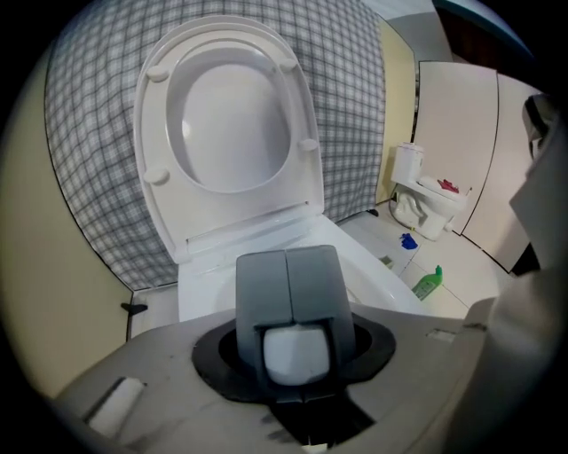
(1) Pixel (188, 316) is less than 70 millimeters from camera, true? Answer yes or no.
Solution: No
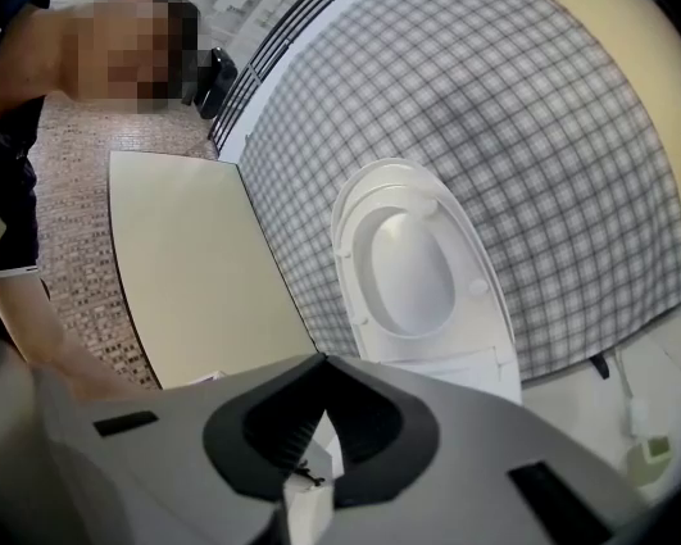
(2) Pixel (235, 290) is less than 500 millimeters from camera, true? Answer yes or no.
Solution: No
